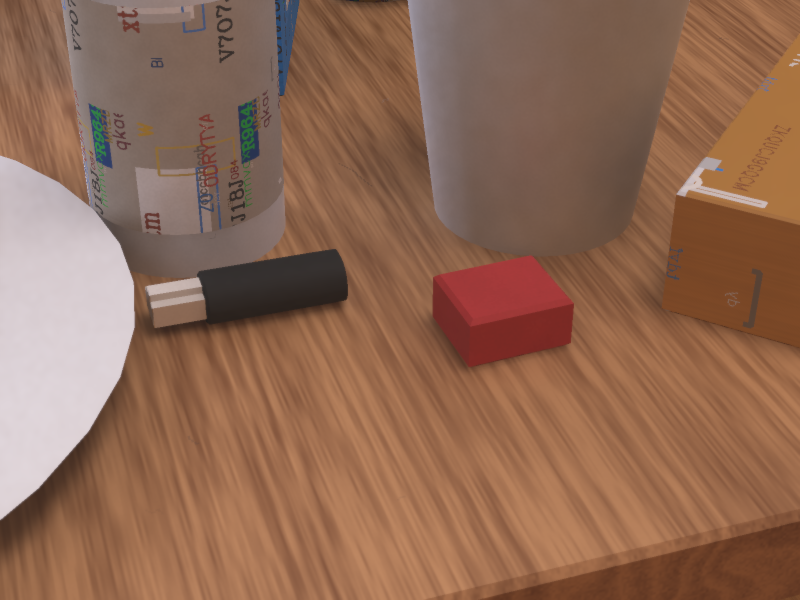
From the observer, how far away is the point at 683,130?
0.50 meters

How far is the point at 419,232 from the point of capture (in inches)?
17.42

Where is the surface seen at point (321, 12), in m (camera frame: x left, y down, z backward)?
(0.033, -0.120, -0.590)

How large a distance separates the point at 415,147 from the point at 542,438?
0.527 feet

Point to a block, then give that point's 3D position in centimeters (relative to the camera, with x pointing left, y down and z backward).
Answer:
[502,310], at (-2.7, 0.3, -37.8)

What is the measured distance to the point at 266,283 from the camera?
396mm

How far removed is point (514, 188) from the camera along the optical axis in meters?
0.42

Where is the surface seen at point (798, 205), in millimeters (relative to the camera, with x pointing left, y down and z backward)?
(-107, -25, -379)

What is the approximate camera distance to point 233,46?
38.7 centimetres

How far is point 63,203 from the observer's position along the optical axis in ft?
1.40

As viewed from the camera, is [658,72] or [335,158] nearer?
[658,72]

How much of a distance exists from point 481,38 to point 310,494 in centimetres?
13.5

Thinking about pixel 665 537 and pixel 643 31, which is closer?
pixel 665 537

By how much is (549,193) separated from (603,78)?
0.04 m

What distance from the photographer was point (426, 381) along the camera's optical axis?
37.9 cm

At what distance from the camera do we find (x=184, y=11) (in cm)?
37.5

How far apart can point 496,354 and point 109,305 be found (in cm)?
10.5

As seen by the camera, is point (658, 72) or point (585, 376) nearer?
point (585, 376)
